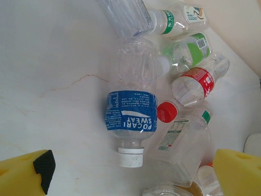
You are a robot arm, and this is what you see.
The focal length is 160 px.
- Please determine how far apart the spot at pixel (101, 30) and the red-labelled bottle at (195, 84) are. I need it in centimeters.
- I'd say 17.4 cm.
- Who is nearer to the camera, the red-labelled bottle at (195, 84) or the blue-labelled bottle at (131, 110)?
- The nearer one is the blue-labelled bottle.
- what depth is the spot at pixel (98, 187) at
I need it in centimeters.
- Its depth is about 19.8 cm.
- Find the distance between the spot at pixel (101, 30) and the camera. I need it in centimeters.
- It's about 24.0 cm away.
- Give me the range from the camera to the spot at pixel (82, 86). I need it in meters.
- I'd say 0.208 m.
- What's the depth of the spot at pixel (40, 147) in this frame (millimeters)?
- Roughly 169 mm from the viewpoint.
